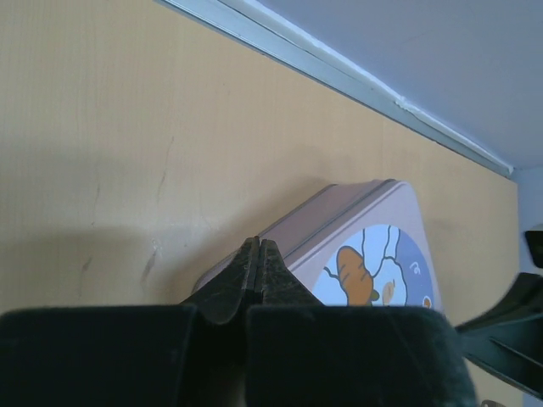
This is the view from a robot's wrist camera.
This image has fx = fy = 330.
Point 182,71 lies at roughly 20.6 centimetres from the camera.
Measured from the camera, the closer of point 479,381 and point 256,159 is point 256,159.
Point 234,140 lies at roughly 23.2 centimetres from the camera.
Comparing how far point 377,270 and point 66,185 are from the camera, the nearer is point 66,185.
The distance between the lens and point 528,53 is 30.2 centimetres.
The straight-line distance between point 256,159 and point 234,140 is 2.3 centimetres.
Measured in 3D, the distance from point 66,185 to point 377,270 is 19.1 centimetres.
